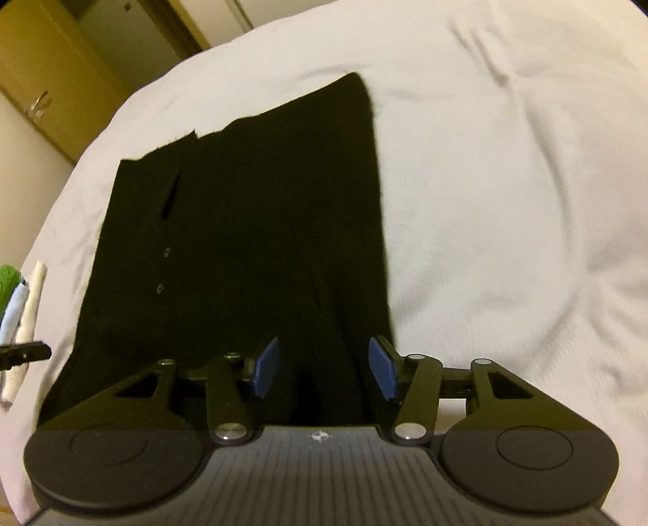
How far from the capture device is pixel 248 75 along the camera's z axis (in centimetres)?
40.5

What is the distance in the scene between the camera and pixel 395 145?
227mm

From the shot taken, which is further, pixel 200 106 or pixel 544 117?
pixel 200 106

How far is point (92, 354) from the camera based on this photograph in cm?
23.2

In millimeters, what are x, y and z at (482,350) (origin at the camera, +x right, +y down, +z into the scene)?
(86, 41, 143)

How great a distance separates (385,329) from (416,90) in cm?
23.5

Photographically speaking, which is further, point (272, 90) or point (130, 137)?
point (130, 137)

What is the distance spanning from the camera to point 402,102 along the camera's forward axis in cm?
24.6

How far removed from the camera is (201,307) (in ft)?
0.769

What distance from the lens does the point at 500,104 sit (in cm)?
19.6

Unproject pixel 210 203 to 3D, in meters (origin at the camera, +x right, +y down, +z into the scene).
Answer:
(-0.122, -0.077, 0.288)

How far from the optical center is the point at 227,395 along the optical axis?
71mm

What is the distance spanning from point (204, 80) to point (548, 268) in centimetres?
64.4

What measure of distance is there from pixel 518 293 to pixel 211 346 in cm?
21.2

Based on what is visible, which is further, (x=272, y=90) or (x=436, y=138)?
(x=272, y=90)

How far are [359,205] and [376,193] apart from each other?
1.6cm

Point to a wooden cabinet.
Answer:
(44, 73)

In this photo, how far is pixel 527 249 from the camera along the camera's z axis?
0.155 m

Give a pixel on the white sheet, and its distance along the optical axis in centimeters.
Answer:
(506, 202), 17.1 centimeters
